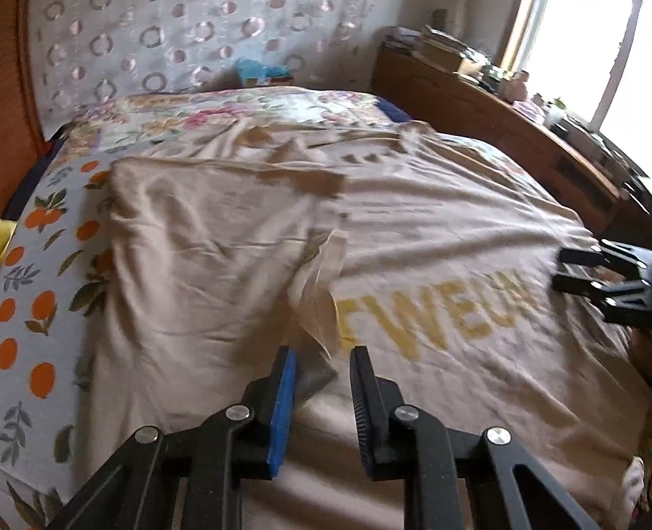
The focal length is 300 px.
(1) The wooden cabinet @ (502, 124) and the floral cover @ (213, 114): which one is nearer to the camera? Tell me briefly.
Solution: That's the floral cover.
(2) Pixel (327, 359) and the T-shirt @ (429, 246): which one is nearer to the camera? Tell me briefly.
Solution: That's pixel (327, 359).
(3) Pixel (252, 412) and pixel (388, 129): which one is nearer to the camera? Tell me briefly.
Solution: That's pixel (252, 412).
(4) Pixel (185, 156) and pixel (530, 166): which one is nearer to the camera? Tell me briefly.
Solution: That's pixel (185, 156).
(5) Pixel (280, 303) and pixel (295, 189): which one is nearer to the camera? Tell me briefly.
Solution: That's pixel (280, 303).
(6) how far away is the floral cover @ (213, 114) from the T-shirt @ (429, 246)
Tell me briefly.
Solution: roughly 99 cm
